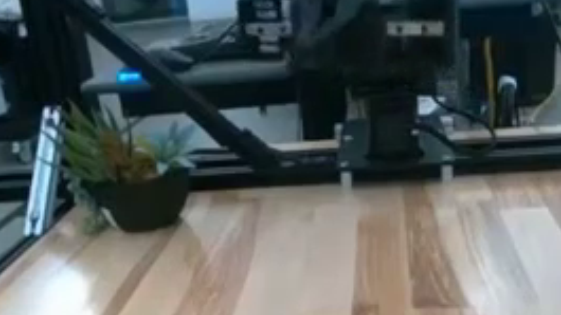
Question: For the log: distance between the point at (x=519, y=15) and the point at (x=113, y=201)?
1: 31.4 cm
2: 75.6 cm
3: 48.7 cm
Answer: 2: 75.6 cm

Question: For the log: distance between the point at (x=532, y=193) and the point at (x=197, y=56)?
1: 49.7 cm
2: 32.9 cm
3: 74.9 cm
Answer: 3: 74.9 cm

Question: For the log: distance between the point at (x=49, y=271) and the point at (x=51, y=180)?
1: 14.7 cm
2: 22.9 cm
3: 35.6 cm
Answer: 1: 14.7 cm

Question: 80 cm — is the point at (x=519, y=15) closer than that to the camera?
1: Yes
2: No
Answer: 2: No

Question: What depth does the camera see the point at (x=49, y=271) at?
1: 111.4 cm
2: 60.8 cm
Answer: 2: 60.8 cm

